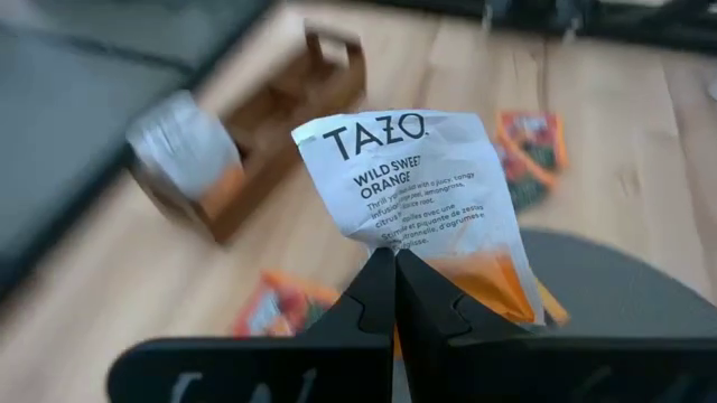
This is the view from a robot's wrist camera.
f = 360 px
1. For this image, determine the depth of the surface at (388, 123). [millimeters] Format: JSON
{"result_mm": 111}
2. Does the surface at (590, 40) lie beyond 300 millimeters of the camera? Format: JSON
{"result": true}
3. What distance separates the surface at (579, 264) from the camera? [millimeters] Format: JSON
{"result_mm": 291}
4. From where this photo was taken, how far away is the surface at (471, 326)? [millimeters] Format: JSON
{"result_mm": 62}
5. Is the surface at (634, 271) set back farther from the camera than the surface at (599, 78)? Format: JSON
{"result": false}
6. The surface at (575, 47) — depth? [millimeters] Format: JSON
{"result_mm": 470}
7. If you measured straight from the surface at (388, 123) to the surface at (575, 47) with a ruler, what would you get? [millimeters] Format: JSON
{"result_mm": 486}
